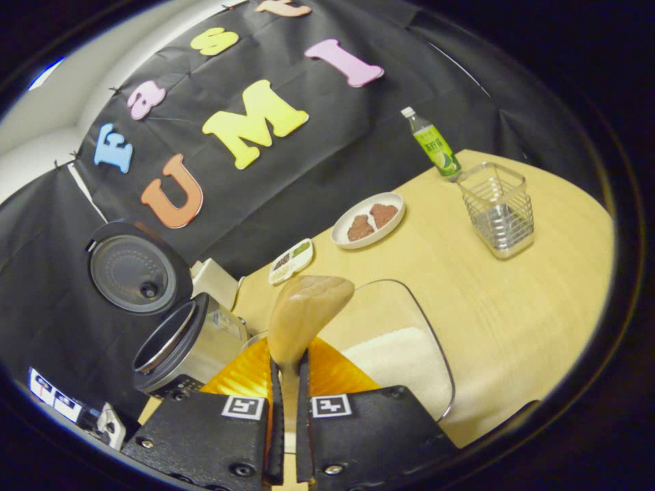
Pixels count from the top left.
Question: Is the wooden spoon located at (306, 311) nearer to the point the photo was taken from than the small divided dish located at (291, 260)?
Answer: yep

Question: Tell me the distance from the viewpoint to the green bottle located at (431, 143).
Answer: Somewhere near 41.5 centimeters.

Question: Tell me how far it is between the small divided dish located at (291, 260) and the green bottle located at (431, 143).
Answer: roughly 53.2 centimeters

Question: At what distance from the camera does the cooker located at (182, 348) appear?
Answer: About 21.2 centimeters.

Question: Are the camera and pixel (105, 175) separated by more than 30 centimeters?
Answer: yep

Question: Which is further off, the plate located at (368, 219) or pixel (406, 166)?
Answer: That would be pixel (406, 166).

Question: Find how much deeper pixel (238, 245) is than pixel (215, 166) in this image.
Answer: Approximately 12.9 centimeters.

Question: Estimate the distance between the camera and pixel (322, 93).
Answer: Maybe 61.4 centimeters.

